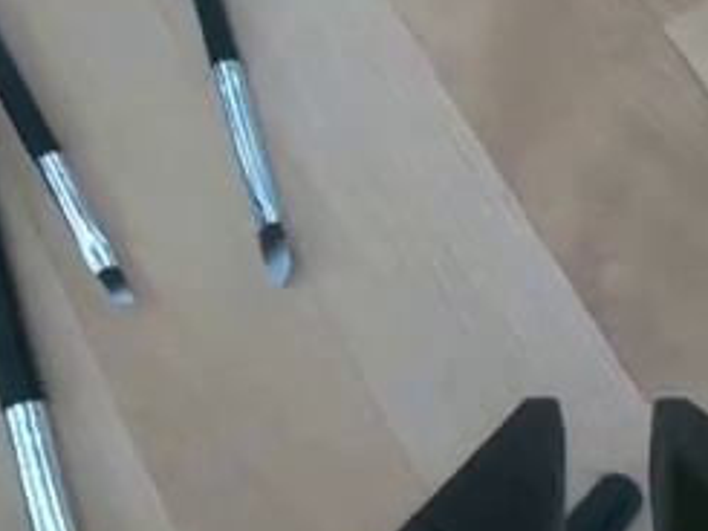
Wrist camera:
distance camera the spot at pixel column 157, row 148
22.1 cm

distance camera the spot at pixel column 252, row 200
21.0 cm

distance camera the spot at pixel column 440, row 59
21.0 cm

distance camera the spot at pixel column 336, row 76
21.5 cm

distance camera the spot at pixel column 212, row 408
19.9 cm

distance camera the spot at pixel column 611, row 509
16.8 cm

